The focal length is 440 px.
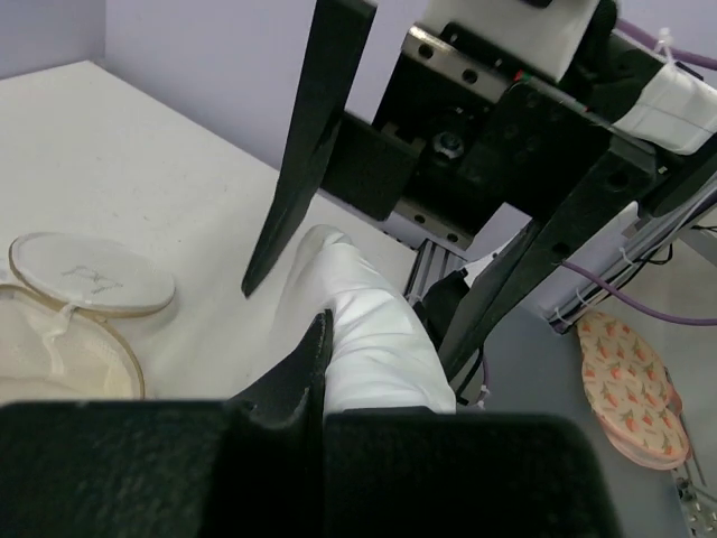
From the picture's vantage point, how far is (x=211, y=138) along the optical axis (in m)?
0.79

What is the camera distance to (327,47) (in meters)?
0.16

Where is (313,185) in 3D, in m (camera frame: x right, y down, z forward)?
(-0.019, -0.037, 0.186)

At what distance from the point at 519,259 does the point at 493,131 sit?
5.2 centimetres

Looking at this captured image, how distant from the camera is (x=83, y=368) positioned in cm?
40.4

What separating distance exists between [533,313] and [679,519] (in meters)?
0.38

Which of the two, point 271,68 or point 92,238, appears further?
point 271,68

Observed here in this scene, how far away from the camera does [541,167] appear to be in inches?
6.98

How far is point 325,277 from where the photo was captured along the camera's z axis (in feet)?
0.55

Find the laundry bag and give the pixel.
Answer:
[90, 276]

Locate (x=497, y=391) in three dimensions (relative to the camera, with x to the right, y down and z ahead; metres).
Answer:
(0.213, 0.181, 0.660)

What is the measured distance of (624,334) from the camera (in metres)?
0.87

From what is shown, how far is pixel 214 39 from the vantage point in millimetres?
754

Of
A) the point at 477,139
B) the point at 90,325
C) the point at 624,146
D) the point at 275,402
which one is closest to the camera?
the point at 275,402

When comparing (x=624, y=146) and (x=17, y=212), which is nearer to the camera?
(x=624, y=146)

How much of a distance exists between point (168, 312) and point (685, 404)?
95.6cm

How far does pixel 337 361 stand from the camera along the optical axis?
0.332 feet

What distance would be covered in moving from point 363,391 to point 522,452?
5.4 centimetres
